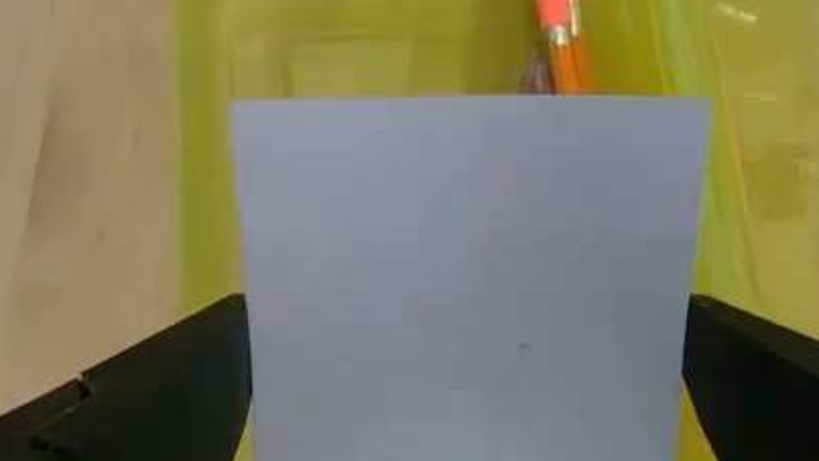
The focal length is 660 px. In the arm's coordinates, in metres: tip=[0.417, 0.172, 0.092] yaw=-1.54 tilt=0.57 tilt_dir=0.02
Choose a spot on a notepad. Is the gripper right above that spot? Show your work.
Notepad: at (468, 315)
Spot straight below the gripper: (477, 319)
Gap right in the picture ≈ -0.001 m
Gap up in the picture ≈ 0.000 m
Picture right, in the arm's axes = (cos(yaw), sin(yaw)) = (cos(-1.54), sin(-1.54)) = (0.031, -1.000)
Picture up, in the arm's axes = (-sin(yaw), cos(yaw)) = (1.000, 0.031)
Move = gap right × picture right + gap up × picture up = -0.001 × (0.031, -1.000) + 0.000 × (1.000, 0.031) = (0.000, 0.001) m
Goal = tip + move = (0.417, 0.172) + (0.000, 0.001) = (0.417, 0.173) m
Length of the move = √(0.000² + 0.001²) = 0.001 m
Lined up (within 0.02 m)? 0.001 < 0.02, so yes
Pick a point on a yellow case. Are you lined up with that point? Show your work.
Yellow case: at (226, 21)
Spot straight below the gripper: (477, 319)
Gap right in the picture ≈ -0.075 m
Gap up in the picture ≈ 0.104 m
Picture right, in the arm's axes = (cos(yaw), sin(yaw)) = (cos(-1.54), sin(-1.54)) = (0.031, -1.000)
Picture up, in the arm's axes = (-sin(yaw), cos(yaw)) = (1.000, 0.031)
Move = gap right × picture right + gap up × picture up = -0.075 × (0.031, -1.000) + 0.104 × (1.000, 0.031) = (0.102, 0.078) m
Goal = tip + move = (0.417, 0.172) + (0.102, 0.078) = (0.519, 0.250) m
Length of the move = √(0.102² + 0.078²) = 0.128 m
Lined up (within 0.02 m)? 0.128 ≥ 0.02, so no
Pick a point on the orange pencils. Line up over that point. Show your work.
Orange pencils: at (557, 31)
Spot straight below the gripper: (477, 319)
Gap right in the picture ≈ 0.037 m
Gap up in the picture ≈ 0.098 m
Picture right, in the arm's axes = (cos(yaw), sin(yaw)) = (cos(-1.54), sin(-1.54)) = (0.031, -1.000)
Picture up, in the arm's axes = (-sin(yaw), cos(yaw)) = (1.000, 0.031)
Move = gap right × picture right + gap up × picture up = 0.037 × (0.031, -1.000) + 0.098 × (1.000, 0.031) = (0.099, -0.034) m
Goal = tip + move = (0.417, 0.172) + (0.099, -0.034) = (0.516, 0.138) m
Length of the move = √(0.099² + (-0.034)²) = 0.105 m
Lined up already (within 0.02 m)? 0.105 ≥ 0.02, so no
